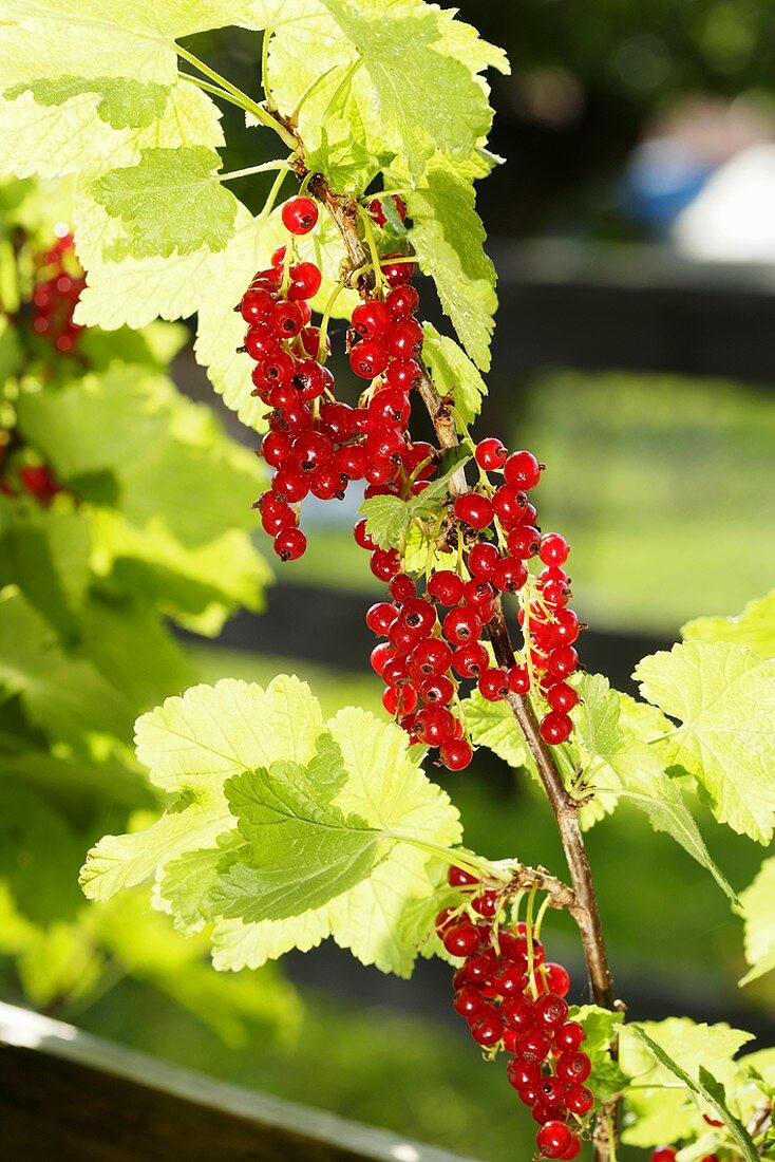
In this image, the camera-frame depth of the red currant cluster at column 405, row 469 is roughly 505mm.
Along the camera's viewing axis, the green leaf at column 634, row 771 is 497mm out.
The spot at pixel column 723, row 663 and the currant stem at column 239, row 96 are 185mm apart.
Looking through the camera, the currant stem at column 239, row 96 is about 490mm away.
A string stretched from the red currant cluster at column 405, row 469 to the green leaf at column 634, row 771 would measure 93mm.
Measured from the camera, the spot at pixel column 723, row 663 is 511mm away.
